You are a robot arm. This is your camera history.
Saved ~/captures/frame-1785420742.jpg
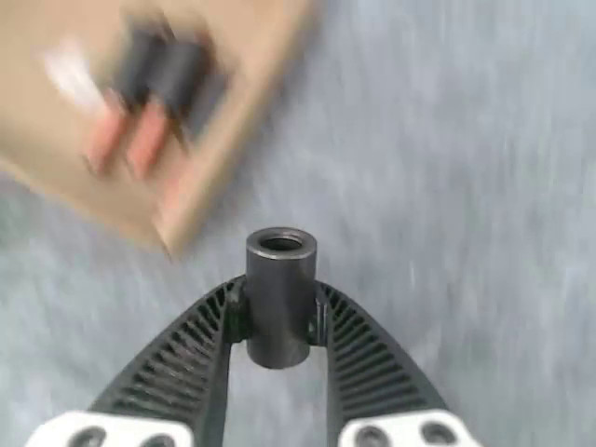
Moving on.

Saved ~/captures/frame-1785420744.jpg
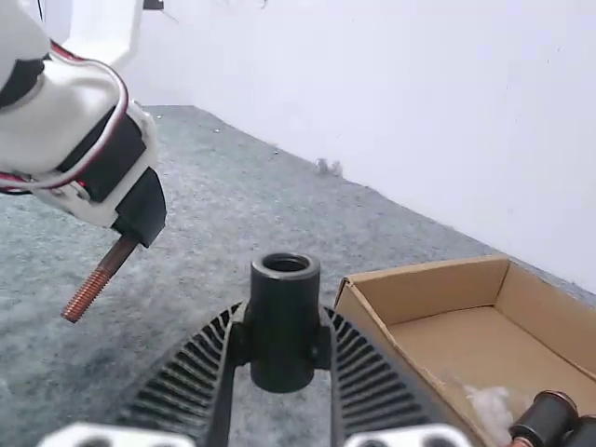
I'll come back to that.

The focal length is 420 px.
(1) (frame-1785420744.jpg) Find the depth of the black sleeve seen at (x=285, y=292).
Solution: Around 108 millimeters.
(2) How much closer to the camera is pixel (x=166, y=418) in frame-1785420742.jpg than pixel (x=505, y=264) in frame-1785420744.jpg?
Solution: 243 millimeters.
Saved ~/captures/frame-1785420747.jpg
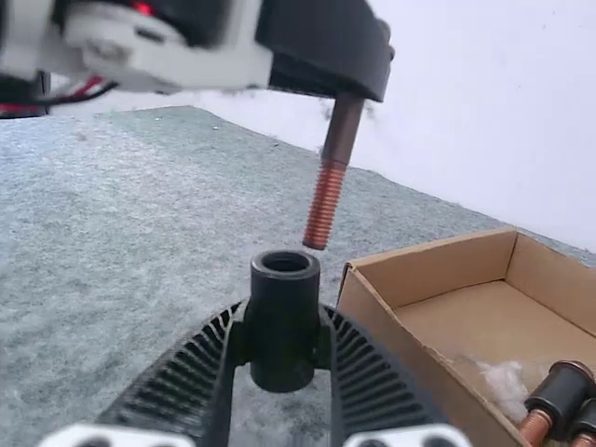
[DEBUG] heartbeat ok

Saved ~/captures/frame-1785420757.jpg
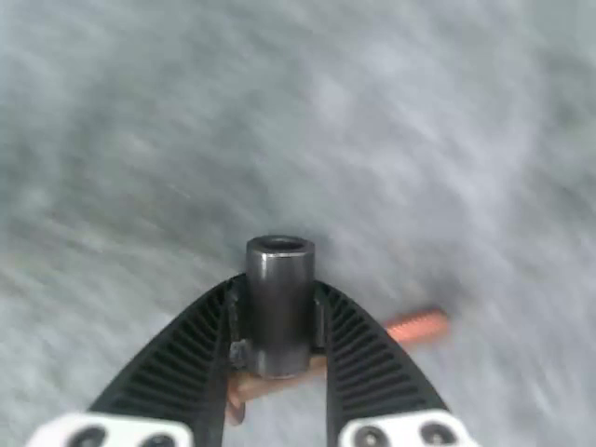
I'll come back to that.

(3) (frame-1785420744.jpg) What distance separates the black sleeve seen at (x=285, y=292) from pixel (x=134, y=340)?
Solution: Around 139 millimeters.
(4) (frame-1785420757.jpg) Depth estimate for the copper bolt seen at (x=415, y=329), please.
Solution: Around 124 millimeters.
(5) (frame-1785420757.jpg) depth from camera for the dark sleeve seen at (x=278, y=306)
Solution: Around 112 millimeters.
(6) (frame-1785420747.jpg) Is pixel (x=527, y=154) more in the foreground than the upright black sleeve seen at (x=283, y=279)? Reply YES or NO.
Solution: NO.
